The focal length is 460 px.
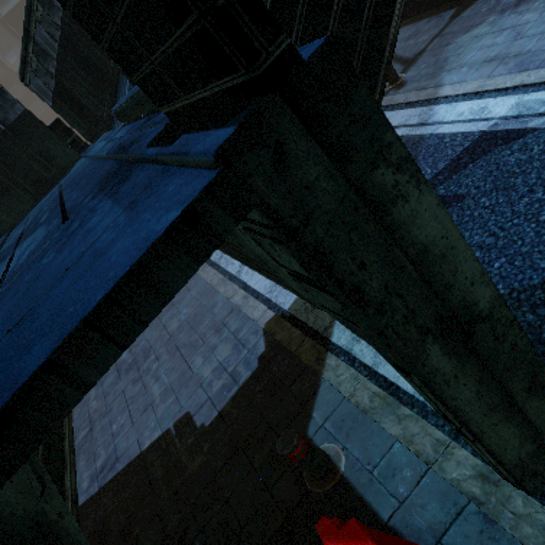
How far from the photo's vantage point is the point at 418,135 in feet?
23.9

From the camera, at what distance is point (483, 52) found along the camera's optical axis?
25.0 ft

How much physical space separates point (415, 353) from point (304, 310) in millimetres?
5094

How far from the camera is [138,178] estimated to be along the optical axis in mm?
1470

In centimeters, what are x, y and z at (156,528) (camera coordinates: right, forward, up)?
(-131, 521, -294)

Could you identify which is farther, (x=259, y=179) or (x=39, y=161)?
(x=39, y=161)

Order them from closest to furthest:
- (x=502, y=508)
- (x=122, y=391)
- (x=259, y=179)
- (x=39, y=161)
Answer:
(x=259, y=179), (x=502, y=508), (x=39, y=161), (x=122, y=391)

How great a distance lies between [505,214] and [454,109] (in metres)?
2.95

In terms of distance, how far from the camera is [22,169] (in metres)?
5.50

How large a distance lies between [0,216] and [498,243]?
17.8ft

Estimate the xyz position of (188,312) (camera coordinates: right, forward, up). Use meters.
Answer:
(-1.52, 8.68, -0.77)

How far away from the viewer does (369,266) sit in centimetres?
103

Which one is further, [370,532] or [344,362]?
[344,362]

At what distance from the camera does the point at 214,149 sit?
0.86m

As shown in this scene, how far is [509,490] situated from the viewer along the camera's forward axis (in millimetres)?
2953

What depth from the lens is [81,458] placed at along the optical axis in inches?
303

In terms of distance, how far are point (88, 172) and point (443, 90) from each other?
6.52 meters

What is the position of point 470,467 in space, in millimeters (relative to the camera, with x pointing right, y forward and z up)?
(1478, 3241, -1455)

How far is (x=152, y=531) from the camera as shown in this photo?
5227 mm

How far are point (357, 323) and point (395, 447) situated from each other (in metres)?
3.12

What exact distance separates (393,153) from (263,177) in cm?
30

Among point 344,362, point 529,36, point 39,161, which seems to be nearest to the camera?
point 344,362

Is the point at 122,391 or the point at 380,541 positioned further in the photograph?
the point at 122,391
